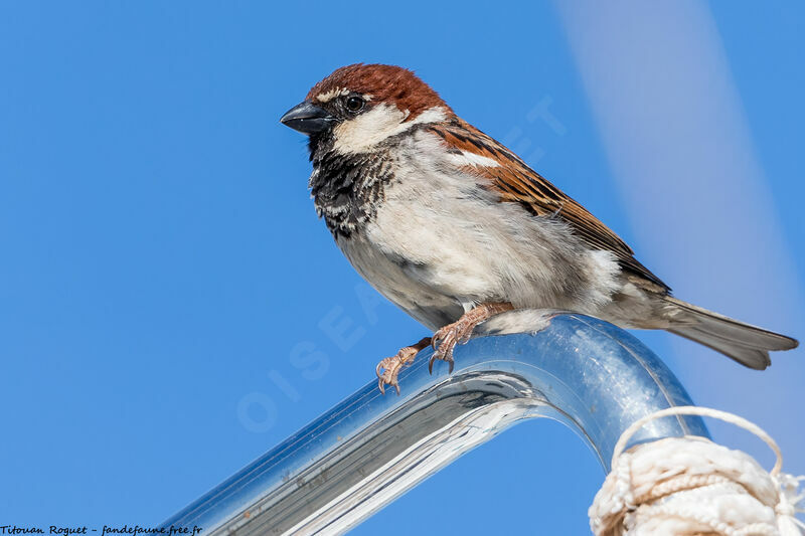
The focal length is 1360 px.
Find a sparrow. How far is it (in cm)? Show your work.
Location: (474, 224)
Endpoints: (281, 120), (760, 369)
Size in pixels = sqrt((760 - 281)**2 + (369 - 120)**2) = 540 px
True size ~ 13.7 cm
Depth = focal length * true size / size in pixels = 1360 * 13.7 / 540 = 34.5 cm
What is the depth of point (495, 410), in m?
0.241
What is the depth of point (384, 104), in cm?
37.1
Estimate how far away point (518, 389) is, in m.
0.234
